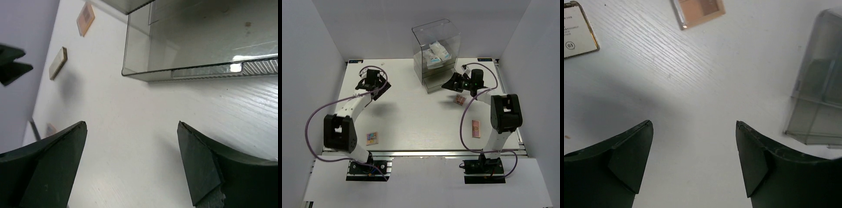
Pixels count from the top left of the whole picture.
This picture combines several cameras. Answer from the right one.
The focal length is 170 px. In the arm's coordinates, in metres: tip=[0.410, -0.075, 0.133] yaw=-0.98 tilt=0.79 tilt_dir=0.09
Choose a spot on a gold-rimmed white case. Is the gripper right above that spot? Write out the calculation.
Gold-rimmed white case: at (577, 30)
Spot straight below the gripper: (662, 102)
Offset right in the picture ≈ -0.093 m
Offset up in the picture ≈ 0.089 m
Picture right, in the arm's axes = (cos(yaw), sin(yaw)) = (cos(-0.98), sin(-0.98)) = (0.557, -0.830)
Picture up, in the arm's axes = (-sin(yaw), cos(yaw)) = (0.830, 0.557)
Move = offset right × picture right + offset up × picture up = -0.093 × (0.557, -0.830) + 0.089 × (0.830, 0.557) = (0.022, 0.127) m
Goal = tip + move = (0.410, -0.075) + (0.022, 0.127) = (0.432, 0.052) m
Length of the move = √(0.022² + 0.127²) = 0.129 m
Lined up (within 0.02 m)? 0.129 ≥ 0.02, so no
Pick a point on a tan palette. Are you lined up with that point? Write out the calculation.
Tan palette: at (698, 11)
Spot straight below the gripper: (662, 102)
Offset right in the picture ≈ 0.051 m
Offset up in the picture ≈ 0.127 m
Picture right, in the arm's axes = (cos(yaw), sin(yaw)) = (cos(-0.98), sin(-0.98)) = (0.557, -0.830)
Picture up, in the arm's axes = (-sin(yaw), cos(yaw)) = (0.830, 0.557)
Move = offset right × picture right + offset up × picture up = 0.051 × (0.557, -0.830) + 0.127 × (0.830, 0.557) = (0.134, 0.028) m
Goal = tip + move = (0.410, -0.075) + (0.134, 0.028) = (0.544, -0.047) m
Length of the move = √(0.134² + 0.028²) = 0.137 m
Lined up (within 0.02 m)? 0.137 ≥ 0.02, so no
